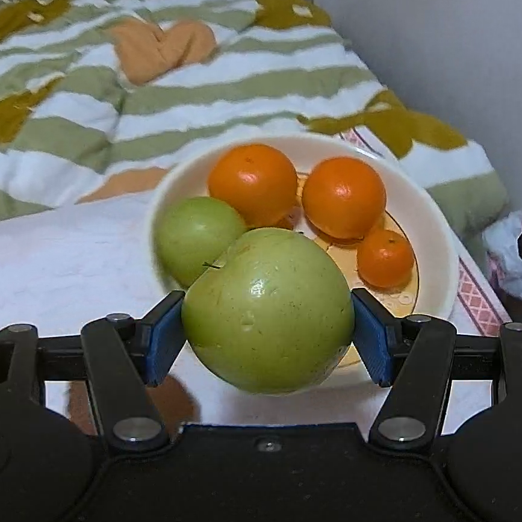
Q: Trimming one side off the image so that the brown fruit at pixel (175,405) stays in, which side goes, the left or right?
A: Right.
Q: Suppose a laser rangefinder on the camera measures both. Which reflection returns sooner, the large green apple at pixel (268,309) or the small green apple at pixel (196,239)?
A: The large green apple.
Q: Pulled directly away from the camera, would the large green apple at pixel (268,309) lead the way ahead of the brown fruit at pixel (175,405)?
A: No.
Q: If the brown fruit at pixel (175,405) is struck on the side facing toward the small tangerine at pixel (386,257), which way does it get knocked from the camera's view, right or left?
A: Left.
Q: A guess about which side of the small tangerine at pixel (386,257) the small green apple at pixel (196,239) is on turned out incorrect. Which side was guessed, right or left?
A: Right.
